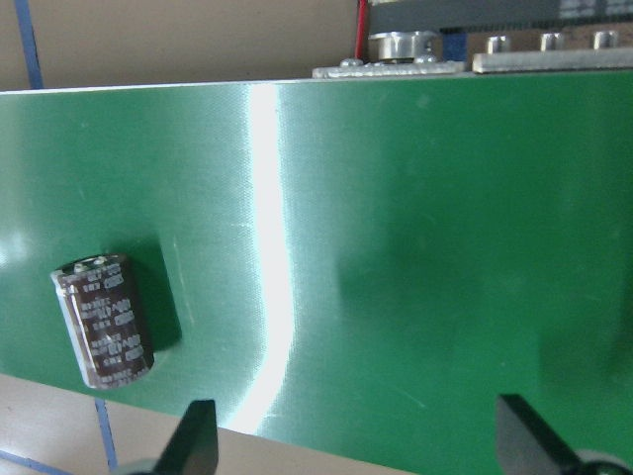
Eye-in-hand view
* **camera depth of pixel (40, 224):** 21.7cm.
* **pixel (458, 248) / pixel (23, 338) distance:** 22.9cm.
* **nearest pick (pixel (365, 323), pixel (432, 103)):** Pixel (432, 103).
